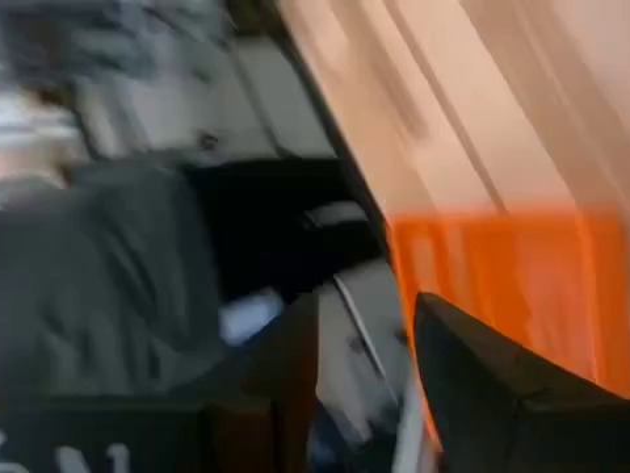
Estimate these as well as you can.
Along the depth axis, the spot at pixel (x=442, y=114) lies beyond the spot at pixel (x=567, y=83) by 64 mm.
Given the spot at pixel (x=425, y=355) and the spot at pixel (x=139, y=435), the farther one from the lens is the spot at pixel (x=425, y=355).
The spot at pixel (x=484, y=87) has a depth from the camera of 225 mm.
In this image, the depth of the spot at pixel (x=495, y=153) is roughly 230 mm.
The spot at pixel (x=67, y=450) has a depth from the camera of 37 mm.
